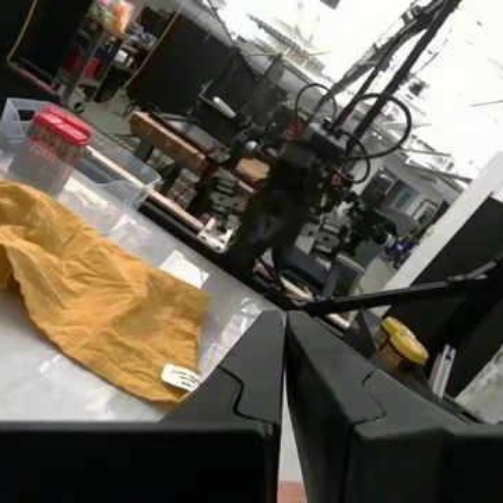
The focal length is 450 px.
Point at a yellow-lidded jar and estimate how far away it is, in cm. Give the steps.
Pixel: (401, 350)
Opposite edges: (380, 327), (419, 367)
Size in the image = sqrt((419 - 380)^2 + (367 - 327)^2) = 56 px
True size: about 7.5 cm
Depth = focal length * true size / size in the image = 450 * 7.5 / 56 = 60.3 cm
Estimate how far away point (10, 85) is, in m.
3.315
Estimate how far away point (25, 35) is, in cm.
339.0
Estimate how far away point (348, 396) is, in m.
0.065
